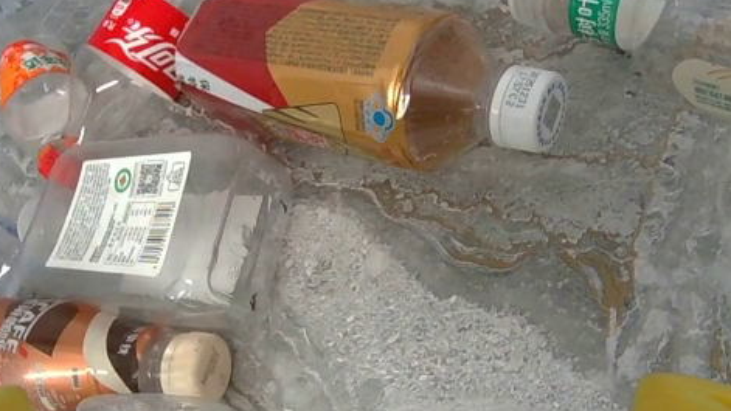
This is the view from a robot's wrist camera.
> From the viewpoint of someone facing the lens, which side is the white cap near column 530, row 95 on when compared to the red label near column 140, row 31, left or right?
Left
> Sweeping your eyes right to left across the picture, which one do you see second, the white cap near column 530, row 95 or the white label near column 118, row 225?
The white label
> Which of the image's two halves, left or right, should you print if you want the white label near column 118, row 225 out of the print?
Right
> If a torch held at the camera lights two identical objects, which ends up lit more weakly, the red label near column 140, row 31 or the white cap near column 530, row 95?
The red label
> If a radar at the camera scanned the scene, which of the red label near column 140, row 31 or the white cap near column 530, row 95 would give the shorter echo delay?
The white cap
